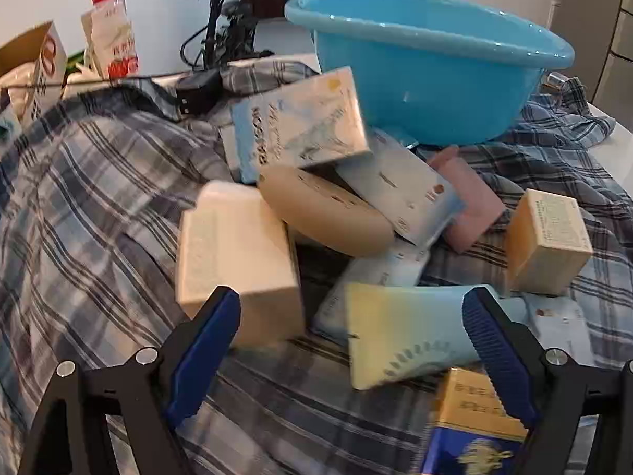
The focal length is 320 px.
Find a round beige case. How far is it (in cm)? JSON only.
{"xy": [326, 215], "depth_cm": 14.3}
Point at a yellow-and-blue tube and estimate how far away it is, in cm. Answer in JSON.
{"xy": [404, 335], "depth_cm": 14.4}
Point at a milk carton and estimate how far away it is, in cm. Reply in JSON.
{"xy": [112, 33], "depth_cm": 30.2}
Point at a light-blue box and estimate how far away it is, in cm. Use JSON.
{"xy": [300, 127], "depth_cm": 19.3}
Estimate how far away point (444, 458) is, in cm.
10.1
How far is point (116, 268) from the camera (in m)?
0.16
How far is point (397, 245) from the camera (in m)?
0.19
